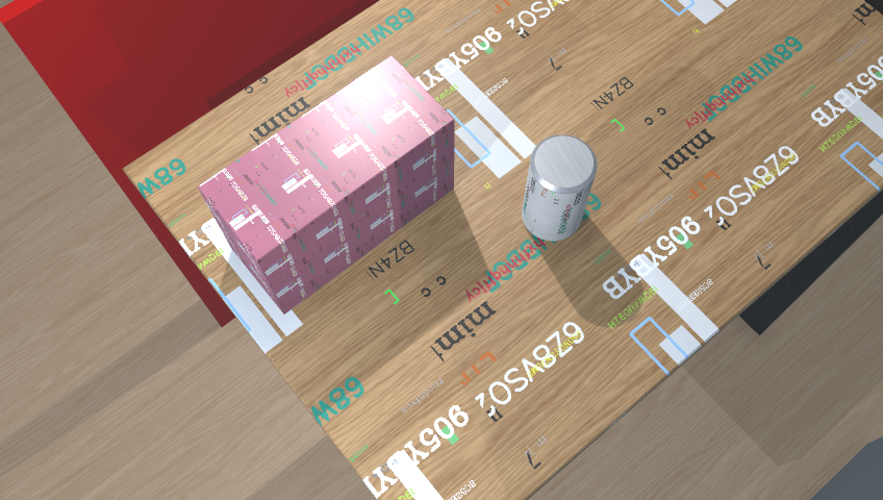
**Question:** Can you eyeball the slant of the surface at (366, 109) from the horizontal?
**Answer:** 0°

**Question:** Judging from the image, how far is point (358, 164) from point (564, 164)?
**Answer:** 20 cm

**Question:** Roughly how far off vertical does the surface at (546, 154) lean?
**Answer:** 90°

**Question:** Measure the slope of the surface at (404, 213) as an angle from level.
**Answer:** 90°

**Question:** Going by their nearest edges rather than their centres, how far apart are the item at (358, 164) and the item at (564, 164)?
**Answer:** 8 cm

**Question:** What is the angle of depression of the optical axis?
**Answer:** 66°

